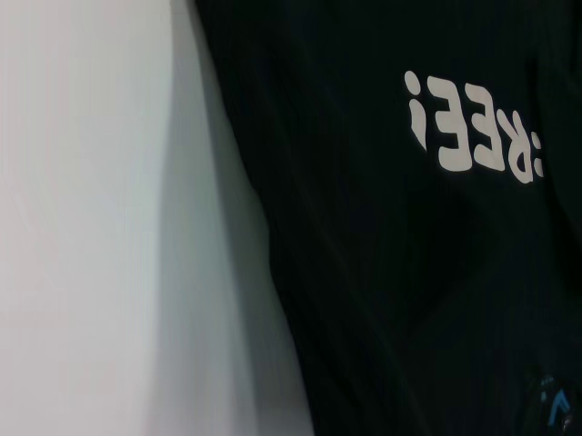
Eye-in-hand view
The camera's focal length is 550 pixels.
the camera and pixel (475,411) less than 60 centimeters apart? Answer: Yes.
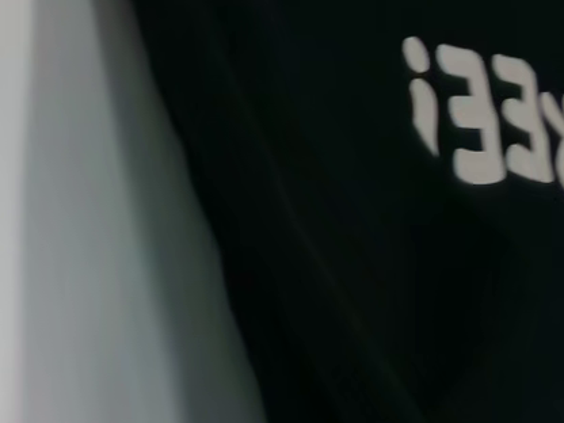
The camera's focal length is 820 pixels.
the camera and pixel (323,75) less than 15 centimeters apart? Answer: No.
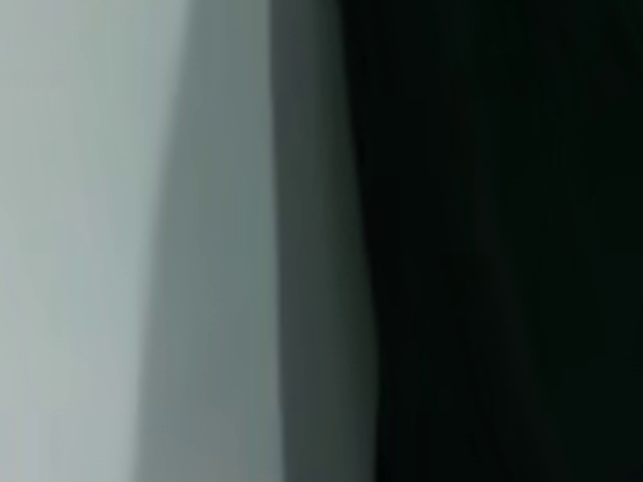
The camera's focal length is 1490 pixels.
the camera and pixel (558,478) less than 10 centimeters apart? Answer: No.
